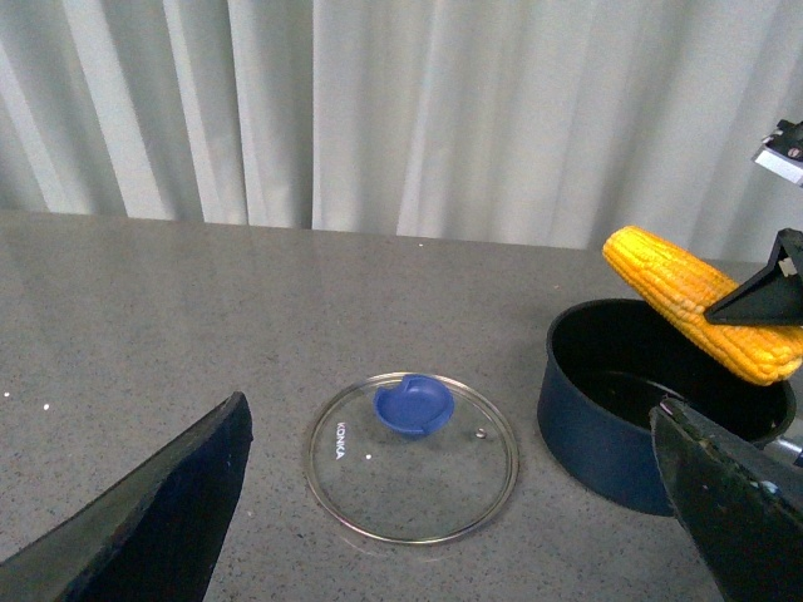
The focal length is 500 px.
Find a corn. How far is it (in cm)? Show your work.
Pixel: (703, 301)
Edge pixels: (607, 239), (794, 369)
Apparent size = √((794 - 607)² + (369 - 239)²) = 228 px
Real size ≈ 15.4 cm
Depth = focal length × real size / apparent size = 500 × 15.4 / 228 = 33.8 cm
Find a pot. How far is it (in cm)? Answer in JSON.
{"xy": [615, 425], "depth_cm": 32.5}
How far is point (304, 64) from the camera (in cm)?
64.2
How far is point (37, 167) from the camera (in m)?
0.751
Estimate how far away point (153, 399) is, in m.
0.449
